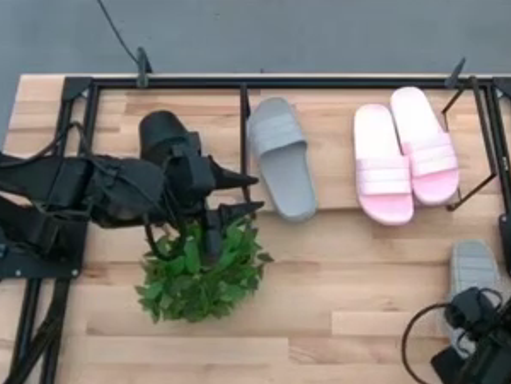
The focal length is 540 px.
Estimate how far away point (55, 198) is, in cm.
63.9
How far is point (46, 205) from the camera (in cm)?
64.6
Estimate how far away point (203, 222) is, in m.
0.70
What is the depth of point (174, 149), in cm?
66.7
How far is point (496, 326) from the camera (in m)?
0.67
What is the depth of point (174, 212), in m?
0.69
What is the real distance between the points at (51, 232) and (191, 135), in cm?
35.7
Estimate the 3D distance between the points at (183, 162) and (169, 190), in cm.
4.4
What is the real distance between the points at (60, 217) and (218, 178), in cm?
20.5
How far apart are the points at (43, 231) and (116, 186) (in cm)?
38.7
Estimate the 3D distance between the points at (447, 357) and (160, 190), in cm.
47.3
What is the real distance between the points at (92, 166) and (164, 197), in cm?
9.8
